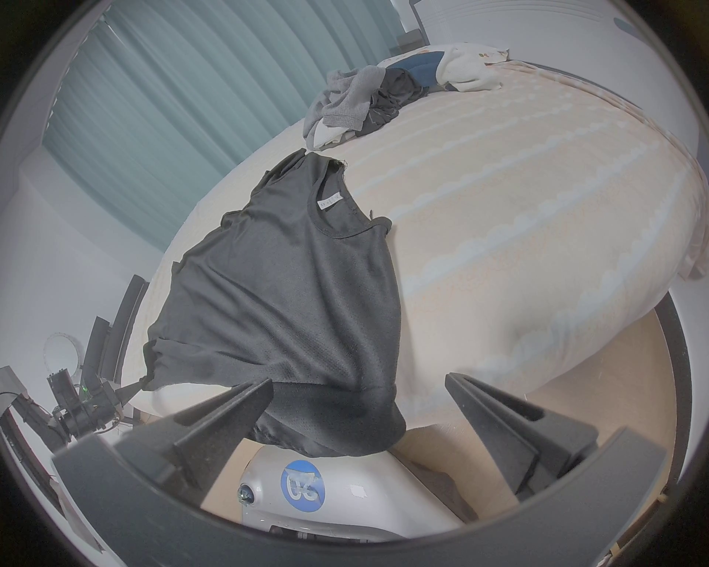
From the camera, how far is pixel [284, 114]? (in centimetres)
It's about 108.4 centimetres away.
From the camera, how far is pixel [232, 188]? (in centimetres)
It's about 65.6 centimetres away.
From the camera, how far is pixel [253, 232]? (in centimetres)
It's about 28.4 centimetres away.
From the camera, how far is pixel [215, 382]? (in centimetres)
It's about 16.1 centimetres away.
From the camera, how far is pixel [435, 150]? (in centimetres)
It's about 20.4 centimetres away.
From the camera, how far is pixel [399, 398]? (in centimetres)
It's about 10.8 centimetres away.
